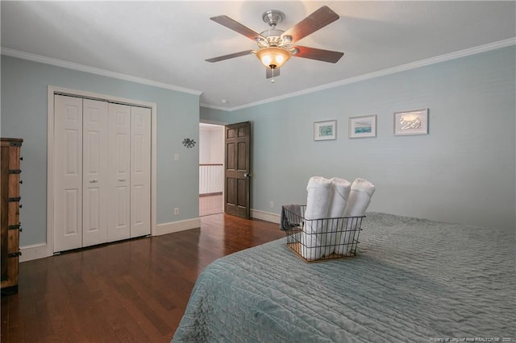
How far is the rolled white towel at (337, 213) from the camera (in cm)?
108.5
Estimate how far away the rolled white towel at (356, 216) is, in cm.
113.4
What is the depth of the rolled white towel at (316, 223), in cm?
105.3
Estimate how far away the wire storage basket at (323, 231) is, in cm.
107.7
